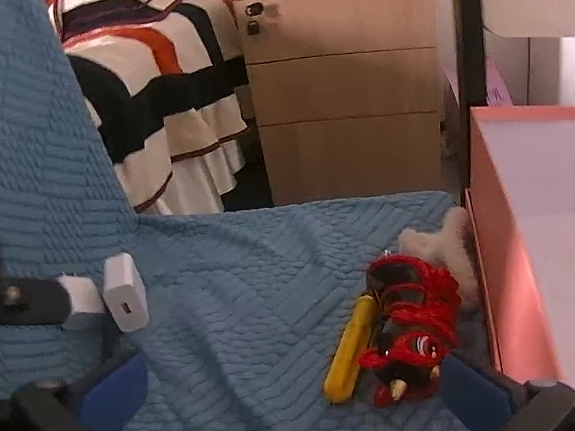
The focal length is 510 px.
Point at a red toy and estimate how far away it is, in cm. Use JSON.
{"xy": [417, 297], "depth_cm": 33.5}
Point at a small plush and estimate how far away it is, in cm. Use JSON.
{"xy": [443, 248], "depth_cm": 39.6}
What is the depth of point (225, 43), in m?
1.087
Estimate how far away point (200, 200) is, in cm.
91.8
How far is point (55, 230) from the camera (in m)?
0.448
